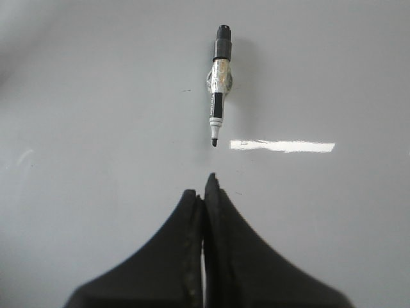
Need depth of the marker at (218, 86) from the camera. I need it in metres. about 0.341 metres
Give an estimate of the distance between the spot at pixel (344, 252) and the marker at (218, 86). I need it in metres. about 0.226 metres
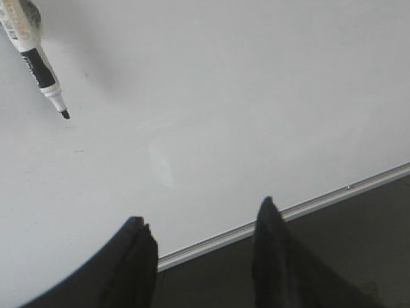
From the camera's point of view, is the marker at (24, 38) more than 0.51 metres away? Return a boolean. false
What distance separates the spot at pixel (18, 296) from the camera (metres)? about 0.419 metres
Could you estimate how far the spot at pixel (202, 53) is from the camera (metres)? about 0.353 metres
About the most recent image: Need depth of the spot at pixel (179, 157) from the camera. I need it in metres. about 0.397 metres
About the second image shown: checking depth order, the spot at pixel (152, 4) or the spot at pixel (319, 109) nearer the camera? the spot at pixel (152, 4)
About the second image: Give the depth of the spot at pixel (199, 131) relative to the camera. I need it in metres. about 0.390 metres
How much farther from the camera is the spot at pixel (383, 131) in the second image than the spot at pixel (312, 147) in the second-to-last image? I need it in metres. 0.095 metres
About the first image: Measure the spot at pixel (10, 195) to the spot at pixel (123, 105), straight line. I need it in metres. about 0.159 metres
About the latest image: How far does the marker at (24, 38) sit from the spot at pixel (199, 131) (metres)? about 0.168 metres
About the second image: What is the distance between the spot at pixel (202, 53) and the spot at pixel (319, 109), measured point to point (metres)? about 0.138 metres
